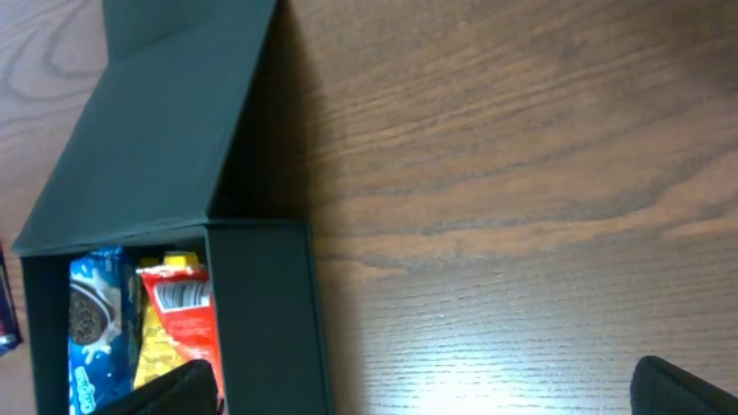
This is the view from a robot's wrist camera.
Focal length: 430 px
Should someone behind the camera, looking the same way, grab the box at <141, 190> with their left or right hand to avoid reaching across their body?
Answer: left
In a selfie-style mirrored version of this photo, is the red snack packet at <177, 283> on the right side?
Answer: yes
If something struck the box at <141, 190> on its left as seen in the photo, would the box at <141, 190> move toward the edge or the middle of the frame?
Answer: the middle
